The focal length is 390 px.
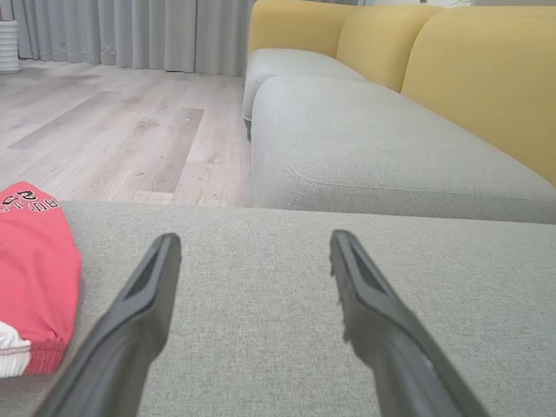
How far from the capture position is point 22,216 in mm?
340

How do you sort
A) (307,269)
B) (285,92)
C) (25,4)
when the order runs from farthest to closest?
(25,4)
(285,92)
(307,269)

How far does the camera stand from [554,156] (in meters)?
0.839

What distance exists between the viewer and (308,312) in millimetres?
299

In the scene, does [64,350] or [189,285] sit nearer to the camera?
[64,350]

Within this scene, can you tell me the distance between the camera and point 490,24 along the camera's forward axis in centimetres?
113.8

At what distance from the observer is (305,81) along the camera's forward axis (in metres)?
1.416

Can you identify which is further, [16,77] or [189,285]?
[16,77]

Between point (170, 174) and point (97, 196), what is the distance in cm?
29.7

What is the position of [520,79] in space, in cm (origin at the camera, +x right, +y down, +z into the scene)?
(59.2, -31.6, 96.6)

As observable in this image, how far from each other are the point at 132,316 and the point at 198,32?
383.6cm

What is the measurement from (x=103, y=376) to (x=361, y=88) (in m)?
1.419

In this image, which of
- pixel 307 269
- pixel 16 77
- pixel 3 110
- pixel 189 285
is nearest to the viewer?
pixel 189 285

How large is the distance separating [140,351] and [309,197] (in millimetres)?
605

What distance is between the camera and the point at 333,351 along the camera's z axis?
0.267 m

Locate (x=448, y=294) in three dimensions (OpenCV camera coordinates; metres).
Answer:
(0.144, 0.074, 0.336)

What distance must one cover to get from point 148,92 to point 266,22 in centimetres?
96.3

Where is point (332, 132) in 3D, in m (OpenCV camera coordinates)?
(0.118, -0.165, 0.847)

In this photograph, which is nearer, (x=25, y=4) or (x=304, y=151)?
(x=304, y=151)

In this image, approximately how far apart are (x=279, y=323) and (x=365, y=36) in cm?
214.2

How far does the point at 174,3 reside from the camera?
334.7 centimetres

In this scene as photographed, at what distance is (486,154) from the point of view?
2.812ft

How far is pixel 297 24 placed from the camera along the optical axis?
2700 millimetres
